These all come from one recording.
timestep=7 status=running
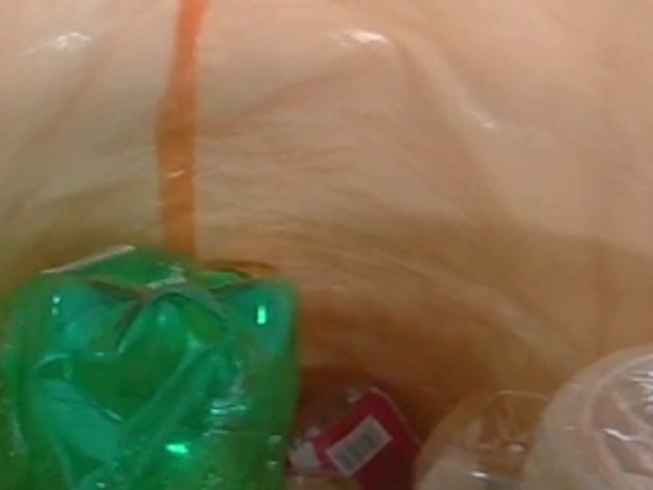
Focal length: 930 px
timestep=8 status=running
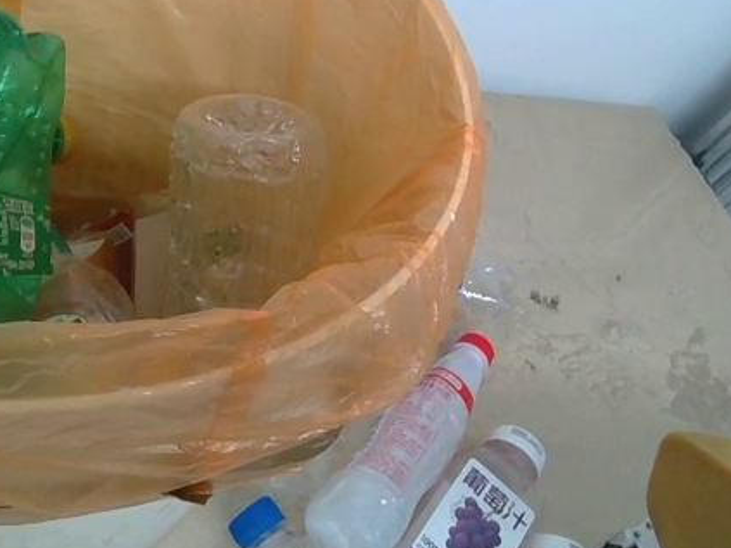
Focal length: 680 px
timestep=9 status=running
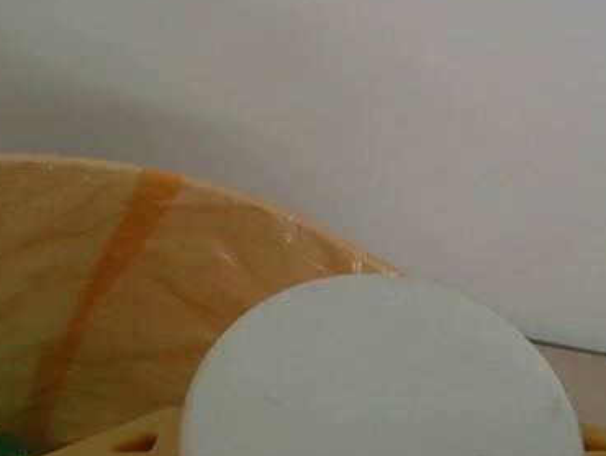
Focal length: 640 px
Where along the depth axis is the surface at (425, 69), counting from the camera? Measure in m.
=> 0.415 meters.
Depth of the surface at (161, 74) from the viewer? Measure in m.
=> 0.417 meters.
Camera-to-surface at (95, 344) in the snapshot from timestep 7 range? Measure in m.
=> 0.170 meters.
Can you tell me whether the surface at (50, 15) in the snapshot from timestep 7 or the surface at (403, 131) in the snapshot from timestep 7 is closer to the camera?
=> The surface at (50, 15) in the snapshot from timestep 7.
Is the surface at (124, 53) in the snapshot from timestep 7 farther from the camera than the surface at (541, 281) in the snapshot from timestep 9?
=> No.
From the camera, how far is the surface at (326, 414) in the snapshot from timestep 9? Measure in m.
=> 0.066 meters.
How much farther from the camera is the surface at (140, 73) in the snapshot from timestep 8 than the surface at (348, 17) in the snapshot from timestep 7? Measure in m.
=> 0.121 meters.
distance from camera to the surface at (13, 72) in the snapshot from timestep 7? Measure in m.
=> 0.206 meters.
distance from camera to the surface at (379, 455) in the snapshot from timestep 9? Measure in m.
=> 0.062 meters.
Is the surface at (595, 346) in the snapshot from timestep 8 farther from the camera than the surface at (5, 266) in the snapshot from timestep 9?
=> Yes.
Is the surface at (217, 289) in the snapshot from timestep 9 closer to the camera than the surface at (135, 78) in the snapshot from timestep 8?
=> Yes.
